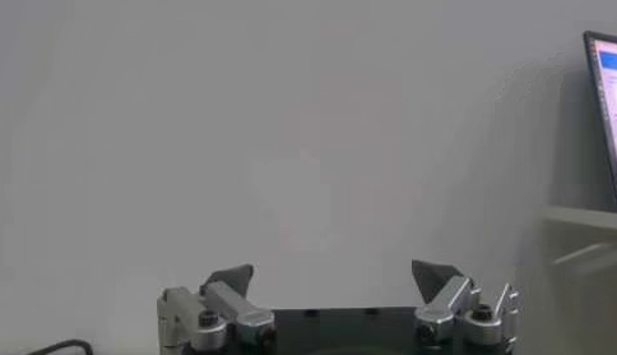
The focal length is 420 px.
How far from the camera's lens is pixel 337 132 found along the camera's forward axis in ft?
1.798

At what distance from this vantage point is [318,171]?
0.545 metres

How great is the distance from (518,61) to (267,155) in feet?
1.237

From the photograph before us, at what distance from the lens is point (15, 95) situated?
496 mm

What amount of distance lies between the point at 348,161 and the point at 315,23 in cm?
18.2

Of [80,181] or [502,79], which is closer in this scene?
[80,181]

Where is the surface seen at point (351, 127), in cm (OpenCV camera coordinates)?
(5.6, -6.6, 55.0)

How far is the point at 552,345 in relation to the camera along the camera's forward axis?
59.0 cm

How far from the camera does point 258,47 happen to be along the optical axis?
533 mm

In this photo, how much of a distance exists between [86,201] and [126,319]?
15.0 centimetres

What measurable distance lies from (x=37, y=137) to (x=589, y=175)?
2.408ft

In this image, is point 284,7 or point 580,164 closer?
point 284,7

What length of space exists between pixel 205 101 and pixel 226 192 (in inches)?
4.49

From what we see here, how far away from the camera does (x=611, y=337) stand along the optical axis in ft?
1.974

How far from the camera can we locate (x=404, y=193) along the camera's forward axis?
56.0 cm

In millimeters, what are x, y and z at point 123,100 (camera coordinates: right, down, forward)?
(-221, -92, 512)

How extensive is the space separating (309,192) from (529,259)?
0.331 m

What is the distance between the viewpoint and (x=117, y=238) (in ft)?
1.679

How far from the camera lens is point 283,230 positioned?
0.538 meters

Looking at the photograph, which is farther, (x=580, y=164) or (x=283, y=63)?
(x=580, y=164)

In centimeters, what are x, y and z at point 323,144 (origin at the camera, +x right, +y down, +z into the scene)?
(1.9, -4.2, 54.5)
